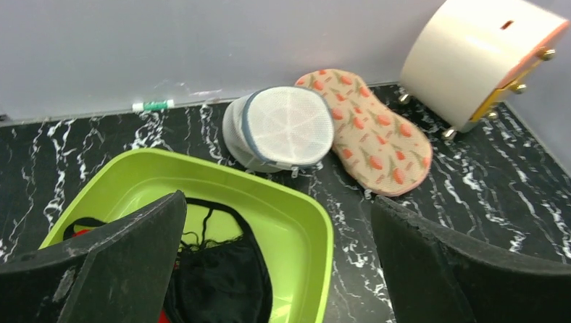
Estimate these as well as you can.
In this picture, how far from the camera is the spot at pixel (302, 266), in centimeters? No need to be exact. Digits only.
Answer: 48
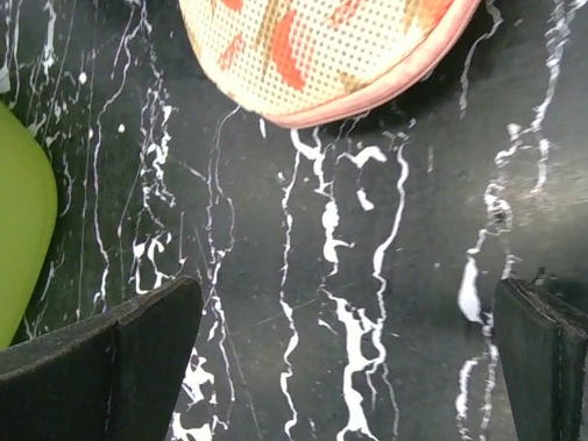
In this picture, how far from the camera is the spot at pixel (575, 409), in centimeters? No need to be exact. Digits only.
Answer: 9
